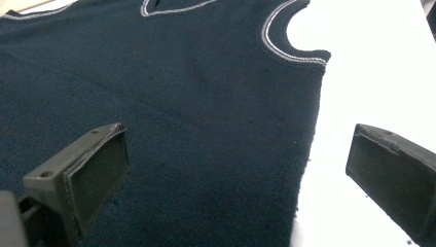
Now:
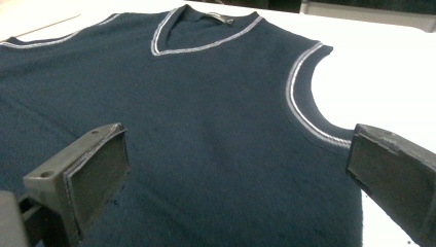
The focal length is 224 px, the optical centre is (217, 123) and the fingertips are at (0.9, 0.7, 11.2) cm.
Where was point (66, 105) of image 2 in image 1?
[66, 56]
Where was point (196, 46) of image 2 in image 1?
[183, 7]
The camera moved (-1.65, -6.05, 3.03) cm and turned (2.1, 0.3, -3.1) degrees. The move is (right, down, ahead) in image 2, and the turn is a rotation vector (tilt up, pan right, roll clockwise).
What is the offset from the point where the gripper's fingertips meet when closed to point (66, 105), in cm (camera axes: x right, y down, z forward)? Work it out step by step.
Same point in image 1: (66, 56)
Lens distortion: small
Without the rotation = (66, 56) rotated by (-2.1, -0.3, 3.1) degrees = (70, 57)
Parallax in y = 57 - 105 = -48 px
Pixels from centre = 57 - 123 = -66 px
Depth = (focal length * move down - pixels from centre * move ahead) / parallax = (224 * (-6.05) - (-66) * 3.03) / (-48) = (-1355.2 - (-199.98)) / (-48) = -1155.22 / (-48) = 24.1 cm
Right of the camera ≈ -16.4 cm
Down from the camera ≈ -1.9 cm
Offset = (right, down, depth) - fingertips = (-16.4, -1.9, 24.1) - (0.9, 0.7, 11.2) = (-17.3, -2.6, 12.9) cm
Between the fingers? no
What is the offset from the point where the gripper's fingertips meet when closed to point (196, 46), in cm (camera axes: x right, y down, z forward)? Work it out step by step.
Same point in image 1: (183, 7)
Lens distortion: small
Without the rotation = (183, 7) rotated by (-2.1, -0.3, 3.1) degrees = (188, 15)
Parallax in y = 15 - 46 = -31 px
Pixels from centre = 15 - 123 = -108 px
Depth = (focal length * move down - pixels from centre * move ahead) / parallax = (224 * (-6.05) - (-108) * 3.03) / (-31) = (-1355.2 - (-327.24)) / (-31) = -1027.96 / (-31) = 33.2 cm
Right of the camera = (x - centre x) * depth / focal length = (196 - 217) * 33.2 / 224 = -3.1 cm
Down from the camera = (y - centre y) * depth / focal length = (46 - 123) * 33.2 / 224 = -11.4 cm
Offset = (right, down, depth) - fingertips = (-3.1, -11.4, 33.2) - (0.9, 0.7, 11.2) = (-4.0, -12.1, 22.0) cm
Between the fingers? no
